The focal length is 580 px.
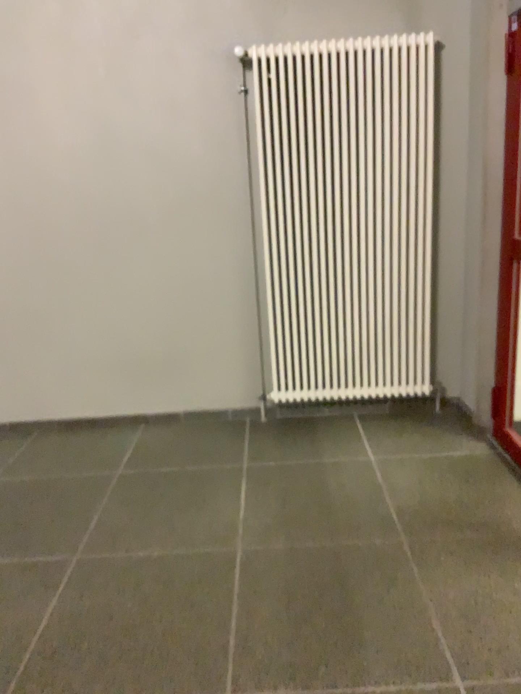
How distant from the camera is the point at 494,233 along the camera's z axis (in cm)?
286

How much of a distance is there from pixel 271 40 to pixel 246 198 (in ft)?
2.77

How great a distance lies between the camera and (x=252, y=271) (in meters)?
3.50

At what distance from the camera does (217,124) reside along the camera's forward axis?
3.28 m

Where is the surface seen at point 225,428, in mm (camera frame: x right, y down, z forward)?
(-210, 548, 3598)

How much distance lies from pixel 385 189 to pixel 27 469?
2.51 m

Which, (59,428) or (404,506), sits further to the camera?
(59,428)

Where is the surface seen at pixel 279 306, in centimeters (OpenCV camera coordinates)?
(12, -20, 346)

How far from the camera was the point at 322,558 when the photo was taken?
2285mm

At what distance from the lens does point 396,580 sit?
2125mm

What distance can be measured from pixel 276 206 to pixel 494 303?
1277 mm

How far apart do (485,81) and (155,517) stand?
103 inches

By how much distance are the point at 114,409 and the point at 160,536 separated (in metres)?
1.39

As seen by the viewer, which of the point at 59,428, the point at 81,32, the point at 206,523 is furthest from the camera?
the point at 59,428

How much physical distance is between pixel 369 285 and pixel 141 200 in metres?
1.41

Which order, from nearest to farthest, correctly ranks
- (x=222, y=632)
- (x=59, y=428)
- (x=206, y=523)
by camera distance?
(x=222, y=632) < (x=206, y=523) < (x=59, y=428)

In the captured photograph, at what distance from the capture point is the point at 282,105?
3158mm

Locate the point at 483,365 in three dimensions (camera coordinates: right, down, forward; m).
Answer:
(1.18, 0.14, 3.09)

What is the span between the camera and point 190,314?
11.7 feet

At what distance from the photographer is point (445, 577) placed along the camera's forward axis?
2127mm

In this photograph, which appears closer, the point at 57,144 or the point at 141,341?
the point at 57,144

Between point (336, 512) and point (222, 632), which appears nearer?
point (222, 632)

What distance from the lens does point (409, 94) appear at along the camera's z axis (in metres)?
3.11
